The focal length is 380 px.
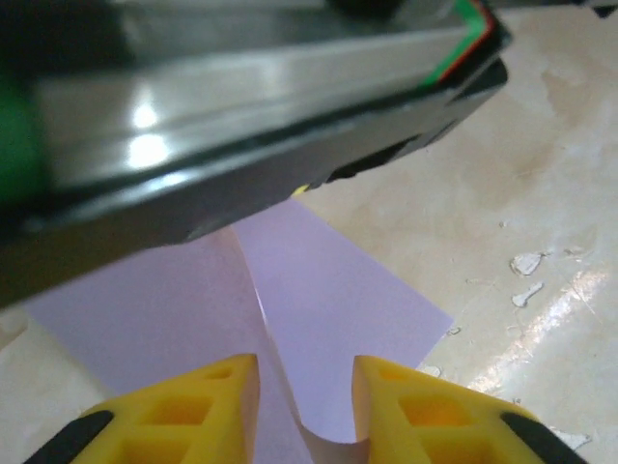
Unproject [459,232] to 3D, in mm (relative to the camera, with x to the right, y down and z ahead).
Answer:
(51, -1, 124)

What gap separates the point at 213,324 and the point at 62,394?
0.070 metres

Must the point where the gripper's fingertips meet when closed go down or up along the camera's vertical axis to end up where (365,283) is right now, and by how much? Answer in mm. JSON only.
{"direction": "up", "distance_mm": 18}

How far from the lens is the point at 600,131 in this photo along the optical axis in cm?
11.8

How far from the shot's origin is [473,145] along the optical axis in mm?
124

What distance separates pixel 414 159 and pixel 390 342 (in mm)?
62

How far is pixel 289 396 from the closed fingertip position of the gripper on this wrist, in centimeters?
4.5

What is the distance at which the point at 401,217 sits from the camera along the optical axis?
128 millimetres

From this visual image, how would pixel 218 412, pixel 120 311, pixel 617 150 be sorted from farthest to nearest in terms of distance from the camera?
pixel 120 311 > pixel 617 150 > pixel 218 412

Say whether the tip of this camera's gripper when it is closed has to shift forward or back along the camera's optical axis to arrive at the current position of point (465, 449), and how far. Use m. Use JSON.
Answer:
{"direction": "back", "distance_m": 0.034}

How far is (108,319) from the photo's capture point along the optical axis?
145mm

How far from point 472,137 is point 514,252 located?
40mm

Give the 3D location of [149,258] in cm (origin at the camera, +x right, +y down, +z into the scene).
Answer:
(-5.8, 0.9, 14.3)

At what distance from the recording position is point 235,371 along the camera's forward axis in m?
0.081

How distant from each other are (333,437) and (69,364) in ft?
0.347

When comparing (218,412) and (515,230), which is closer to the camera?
(218,412)

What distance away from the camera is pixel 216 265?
5.44 inches

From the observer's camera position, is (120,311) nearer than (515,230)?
No

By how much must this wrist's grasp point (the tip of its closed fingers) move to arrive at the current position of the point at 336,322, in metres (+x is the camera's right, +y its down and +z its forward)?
(0.011, -0.004, 0.037)

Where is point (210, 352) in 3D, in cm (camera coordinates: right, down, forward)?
(-3.4, 4.3, 13.8)

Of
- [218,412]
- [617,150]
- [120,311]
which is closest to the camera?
[218,412]

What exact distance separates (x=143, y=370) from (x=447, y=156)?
0.134 metres

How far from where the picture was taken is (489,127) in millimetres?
123

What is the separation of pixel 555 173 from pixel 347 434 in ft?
0.360

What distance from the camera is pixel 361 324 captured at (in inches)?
5.08

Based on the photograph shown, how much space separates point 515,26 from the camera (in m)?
0.122

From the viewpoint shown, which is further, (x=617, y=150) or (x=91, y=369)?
(x=91, y=369)
